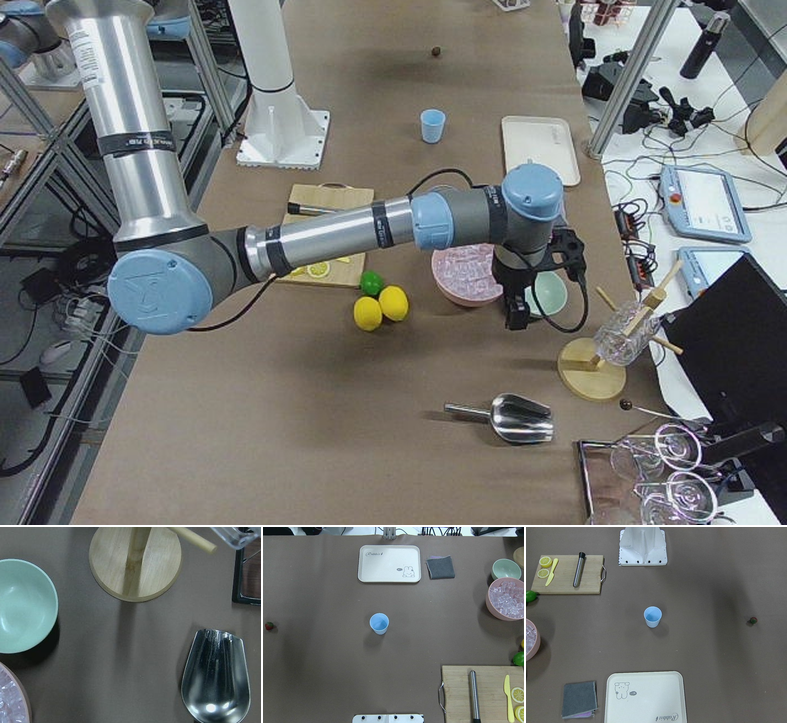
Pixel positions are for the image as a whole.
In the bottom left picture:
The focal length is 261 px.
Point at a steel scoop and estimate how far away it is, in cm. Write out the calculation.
Location: (215, 683)
Edges: (183, 703), (249, 703)
Size in the image = 249 − 183 = 66 px
Actual size ≈ 9.3 cm
Distance from the camera = focal length × actual size / size in the image = 261 × 9.3 / 66 = 36.8 cm
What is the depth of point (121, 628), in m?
0.418
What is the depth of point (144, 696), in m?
0.408
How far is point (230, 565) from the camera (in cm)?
42.5
